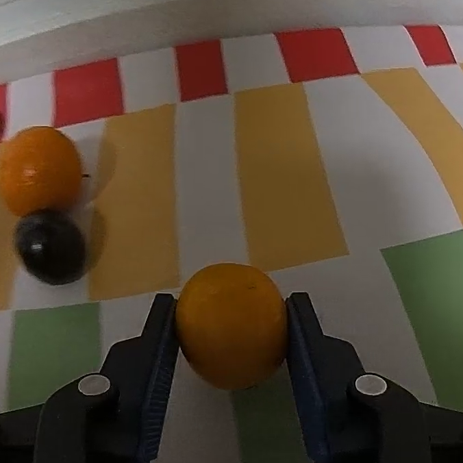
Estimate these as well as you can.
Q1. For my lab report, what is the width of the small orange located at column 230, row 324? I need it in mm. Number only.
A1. 30

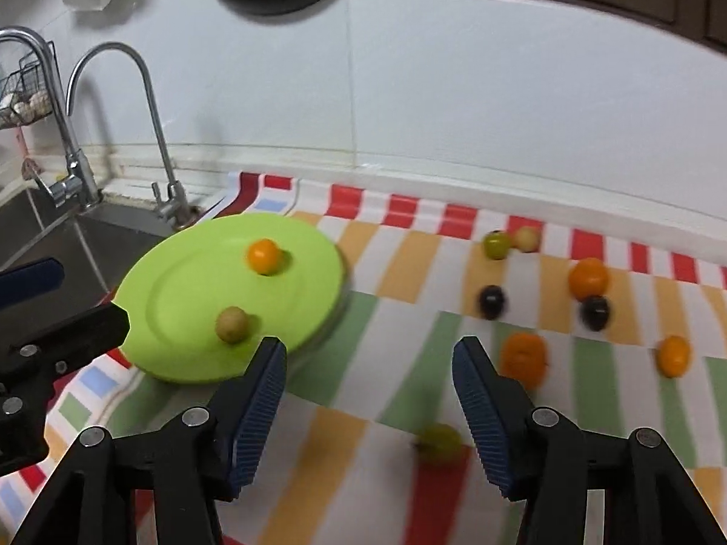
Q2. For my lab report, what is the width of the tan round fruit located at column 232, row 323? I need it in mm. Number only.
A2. 28

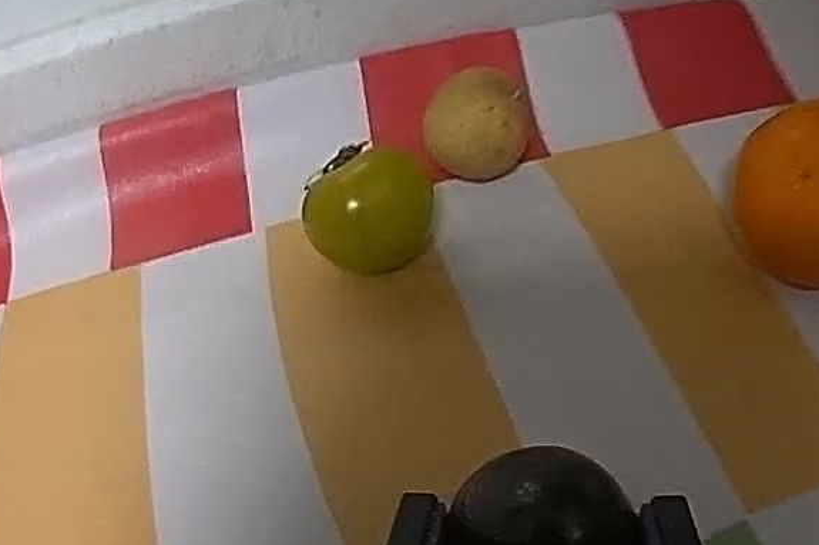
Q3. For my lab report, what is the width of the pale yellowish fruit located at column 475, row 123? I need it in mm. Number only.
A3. 28

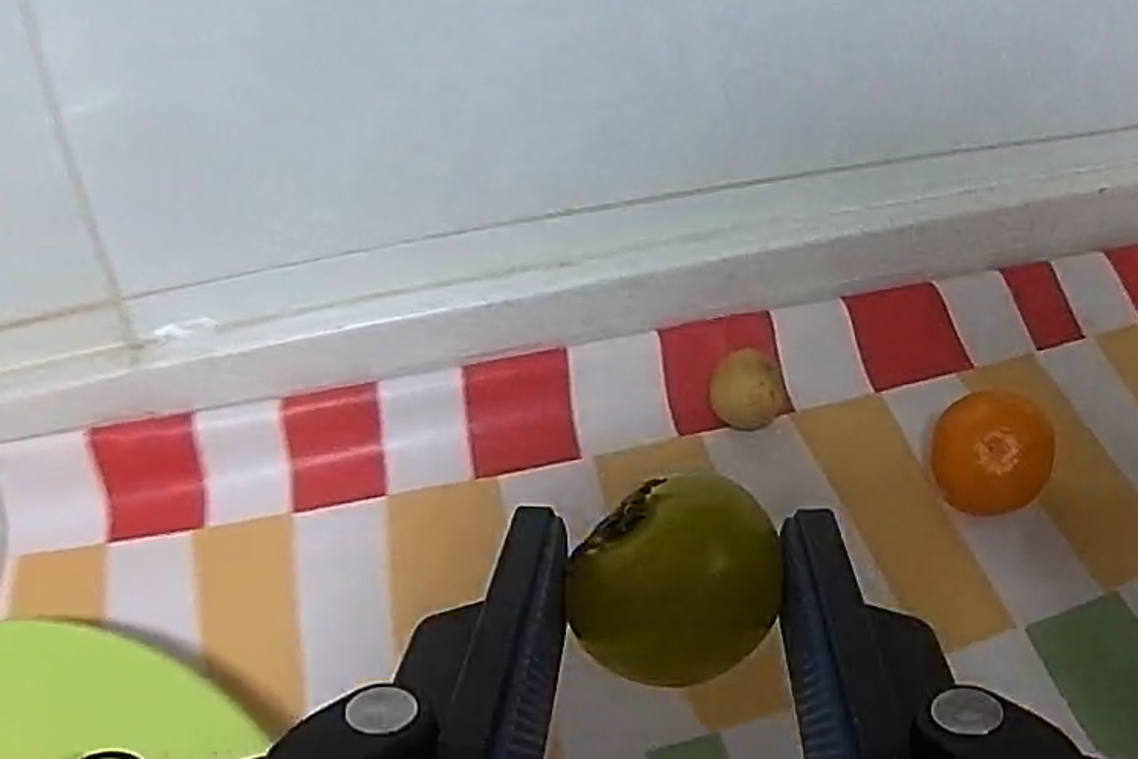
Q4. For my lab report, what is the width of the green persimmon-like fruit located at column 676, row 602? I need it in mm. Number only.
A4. 30

